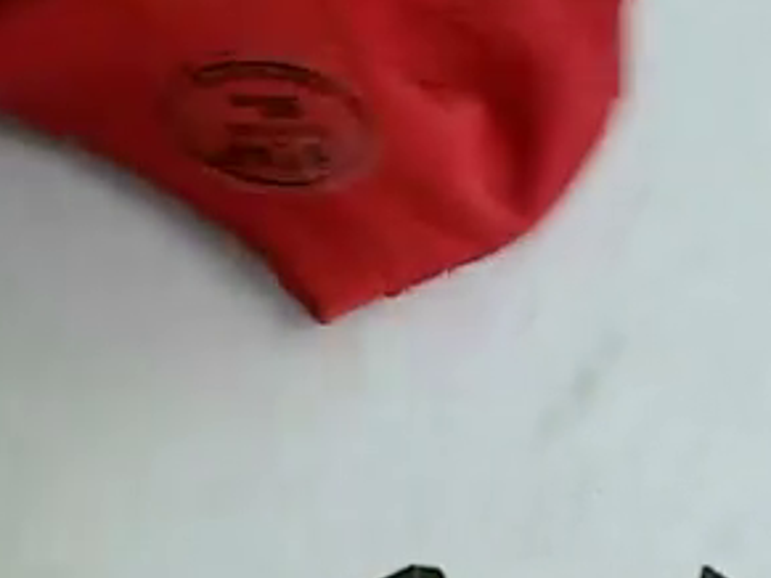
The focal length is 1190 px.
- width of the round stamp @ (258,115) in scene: 22 mm.
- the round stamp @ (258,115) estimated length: 35 mm.
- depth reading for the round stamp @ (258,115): 203 mm.
